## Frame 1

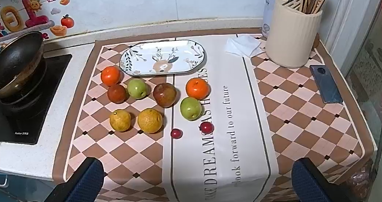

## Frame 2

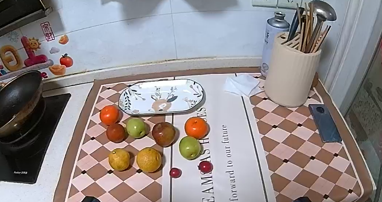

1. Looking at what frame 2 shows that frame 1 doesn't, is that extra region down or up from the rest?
Up.
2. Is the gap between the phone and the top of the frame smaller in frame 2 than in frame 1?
No.
